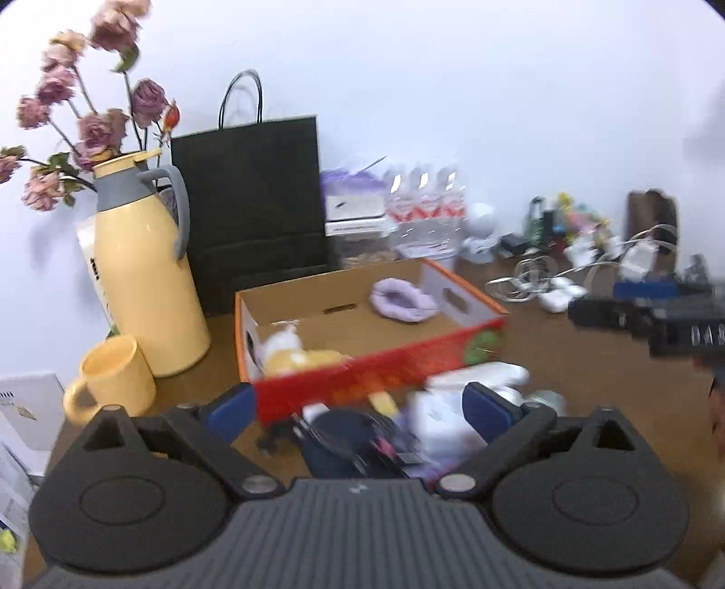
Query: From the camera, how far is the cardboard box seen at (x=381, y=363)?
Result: 36.0 cm
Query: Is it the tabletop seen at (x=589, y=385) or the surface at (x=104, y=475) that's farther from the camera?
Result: the tabletop seen at (x=589, y=385)
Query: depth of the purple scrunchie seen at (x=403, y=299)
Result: 51.4 cm
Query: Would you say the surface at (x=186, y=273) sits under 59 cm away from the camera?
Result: yes
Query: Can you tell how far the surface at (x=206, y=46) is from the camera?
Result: 43.8 cm
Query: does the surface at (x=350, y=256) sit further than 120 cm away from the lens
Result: no
